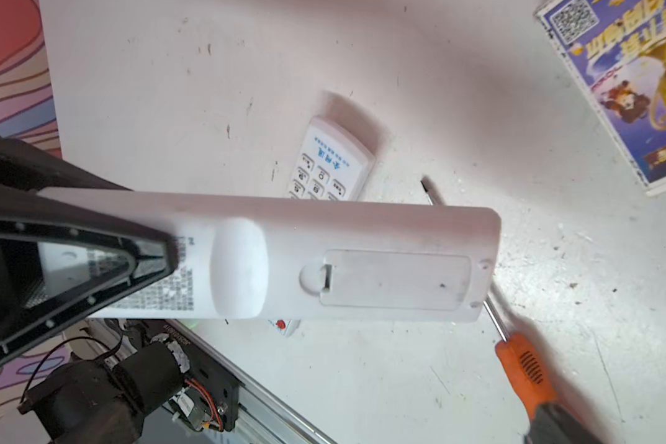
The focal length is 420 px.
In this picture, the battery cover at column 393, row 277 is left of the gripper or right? Right for the battery cover at column 393, row 277.
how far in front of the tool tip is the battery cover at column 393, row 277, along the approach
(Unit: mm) 69 mm from the fingertips.
